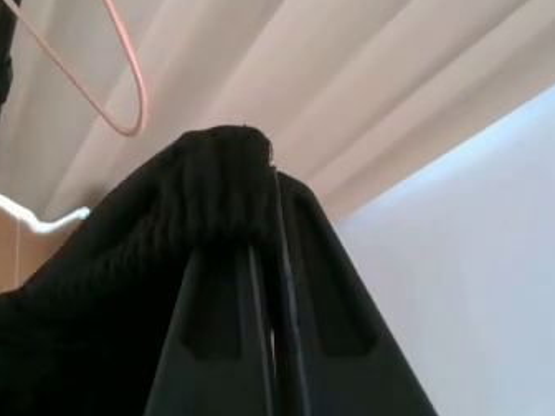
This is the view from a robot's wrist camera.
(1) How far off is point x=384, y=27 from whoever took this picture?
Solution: 82.7 cm
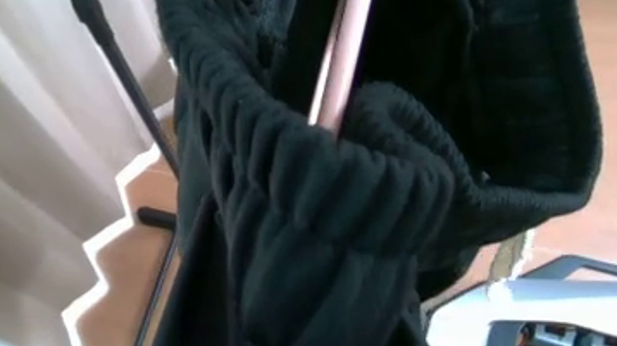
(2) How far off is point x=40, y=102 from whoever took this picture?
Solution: 97.7 cm
